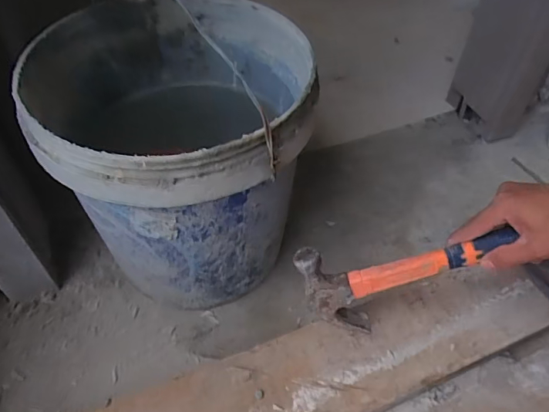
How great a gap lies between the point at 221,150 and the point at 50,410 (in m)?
0.39

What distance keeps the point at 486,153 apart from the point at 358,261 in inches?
14.85

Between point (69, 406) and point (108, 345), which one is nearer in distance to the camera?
point (69, 406)

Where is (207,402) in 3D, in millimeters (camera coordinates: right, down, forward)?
(-74, 215, 490)

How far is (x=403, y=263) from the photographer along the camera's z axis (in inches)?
18.32

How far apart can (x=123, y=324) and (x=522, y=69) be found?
0.74 metres

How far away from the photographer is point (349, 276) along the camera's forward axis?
0.47 meters

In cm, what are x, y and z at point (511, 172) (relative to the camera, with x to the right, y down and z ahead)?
(44.2, -6.3, 80.5)

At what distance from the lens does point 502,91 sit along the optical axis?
0.75 meters

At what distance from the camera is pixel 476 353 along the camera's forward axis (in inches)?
20.85

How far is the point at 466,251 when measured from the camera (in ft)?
1.49

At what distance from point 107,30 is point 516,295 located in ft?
2.05

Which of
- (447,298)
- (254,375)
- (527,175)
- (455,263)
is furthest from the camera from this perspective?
(527,175)

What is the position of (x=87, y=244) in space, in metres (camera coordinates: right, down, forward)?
(-0.282, 0.057, 0.674)

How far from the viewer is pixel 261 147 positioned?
15.64 inches

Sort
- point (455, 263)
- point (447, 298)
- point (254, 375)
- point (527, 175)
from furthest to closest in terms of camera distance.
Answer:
point (527, 175)
point (447, 298)
point (254, 375)
point (455, 263)

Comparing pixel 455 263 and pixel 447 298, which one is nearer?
pixel 455 263

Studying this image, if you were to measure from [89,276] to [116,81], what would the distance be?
28.0 cm

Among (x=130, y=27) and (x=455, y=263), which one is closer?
(x=455, y=263)

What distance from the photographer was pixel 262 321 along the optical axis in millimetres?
620

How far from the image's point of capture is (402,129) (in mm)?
895

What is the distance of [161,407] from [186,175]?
26.9cm

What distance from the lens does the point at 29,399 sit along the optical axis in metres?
0.54
